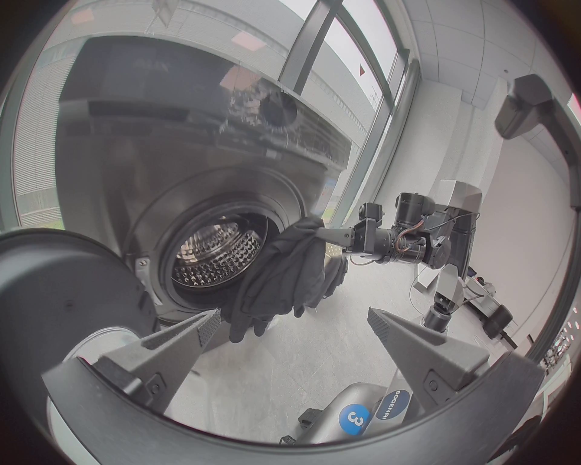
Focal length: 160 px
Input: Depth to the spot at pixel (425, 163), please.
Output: It's 156 centimetres away.
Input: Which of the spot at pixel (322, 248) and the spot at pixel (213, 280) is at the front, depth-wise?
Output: The spot at pixel (322, 248).
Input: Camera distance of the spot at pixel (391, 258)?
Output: 23 centimetres, roughly.
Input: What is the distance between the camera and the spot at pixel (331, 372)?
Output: Roughly 57 centimetres from the viewpoint.
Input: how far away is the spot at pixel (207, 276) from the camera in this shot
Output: Close to 49 centimetres.
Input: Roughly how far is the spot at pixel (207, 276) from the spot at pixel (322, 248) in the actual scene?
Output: About 42 centimetres apart.
